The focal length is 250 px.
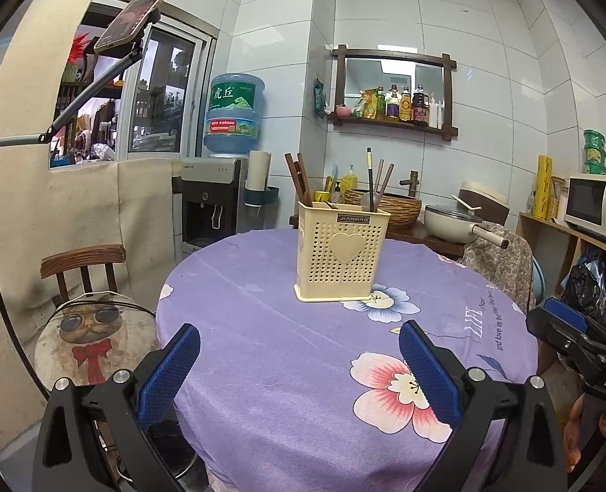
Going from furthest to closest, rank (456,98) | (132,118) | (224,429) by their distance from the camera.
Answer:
(456,98), (132,118), (224,429)

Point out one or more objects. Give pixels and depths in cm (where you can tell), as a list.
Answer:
- metal spoon (366, 201)
- cream utensil caddy (339, 255): 38.8 cm
- dark chopstick (370, 174)
- round table (260, 344): 28.7 cm

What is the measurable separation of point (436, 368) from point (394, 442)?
0.522ft

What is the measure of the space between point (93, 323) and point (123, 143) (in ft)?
2.43

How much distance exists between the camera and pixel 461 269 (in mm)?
612

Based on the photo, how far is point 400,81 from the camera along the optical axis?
1.18m

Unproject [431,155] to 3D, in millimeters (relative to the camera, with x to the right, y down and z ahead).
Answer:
(751, -530, 1246)

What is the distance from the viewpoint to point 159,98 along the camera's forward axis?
909 millimetres

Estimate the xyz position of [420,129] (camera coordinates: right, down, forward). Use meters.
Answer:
(0.658, -0.657, 1.169)

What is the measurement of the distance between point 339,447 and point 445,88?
5.384 feet

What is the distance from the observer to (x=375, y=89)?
1190 mm

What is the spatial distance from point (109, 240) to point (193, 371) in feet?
2.79

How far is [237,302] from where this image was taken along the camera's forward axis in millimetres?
378

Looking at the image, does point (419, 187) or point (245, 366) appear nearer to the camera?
point (245, 366)

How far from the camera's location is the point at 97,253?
47.2 centimetres

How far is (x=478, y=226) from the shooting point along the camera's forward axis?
834 millimetres

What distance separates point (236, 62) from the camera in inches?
43.52

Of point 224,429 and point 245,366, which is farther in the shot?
point 245,366
